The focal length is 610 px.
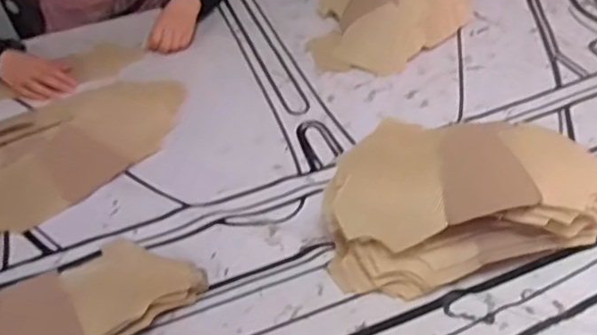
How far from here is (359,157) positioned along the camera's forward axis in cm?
75.9

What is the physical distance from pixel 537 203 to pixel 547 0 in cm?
70.7

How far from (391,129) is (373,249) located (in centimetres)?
15.0

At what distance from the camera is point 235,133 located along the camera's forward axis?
3.438 ft

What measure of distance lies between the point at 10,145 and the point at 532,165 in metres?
0.827

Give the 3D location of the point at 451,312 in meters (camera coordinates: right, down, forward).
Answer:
(0.183, 0.172, 0.700)

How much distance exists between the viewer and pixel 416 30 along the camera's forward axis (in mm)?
1118

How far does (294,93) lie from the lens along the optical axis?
3.635 ft

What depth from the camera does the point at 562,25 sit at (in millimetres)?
1126

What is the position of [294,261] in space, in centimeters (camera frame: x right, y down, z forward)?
(-0.2, 12.4, 81.0)

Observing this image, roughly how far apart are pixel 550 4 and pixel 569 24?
8.0cm

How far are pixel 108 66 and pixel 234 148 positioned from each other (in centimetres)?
47.9

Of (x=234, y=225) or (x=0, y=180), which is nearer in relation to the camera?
(x=234, y=225)

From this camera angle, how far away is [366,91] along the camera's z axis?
107.1cm

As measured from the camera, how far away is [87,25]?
61.60 inches

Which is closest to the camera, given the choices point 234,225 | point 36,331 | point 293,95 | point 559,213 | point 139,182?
point 559,213

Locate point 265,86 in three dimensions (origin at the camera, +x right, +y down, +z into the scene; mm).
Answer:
(-51, -143, 1144)

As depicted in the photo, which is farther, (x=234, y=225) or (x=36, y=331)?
(x=234, y=225)

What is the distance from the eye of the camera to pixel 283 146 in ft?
3.295

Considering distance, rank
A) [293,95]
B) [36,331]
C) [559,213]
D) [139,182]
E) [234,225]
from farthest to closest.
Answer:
1. [293,95]
2. [139,182]
3. [234,225]
4. [36,331]
5. [559,213]

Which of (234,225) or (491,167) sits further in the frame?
(234,225)

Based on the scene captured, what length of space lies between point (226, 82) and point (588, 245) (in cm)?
71.3

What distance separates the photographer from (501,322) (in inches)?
26.42
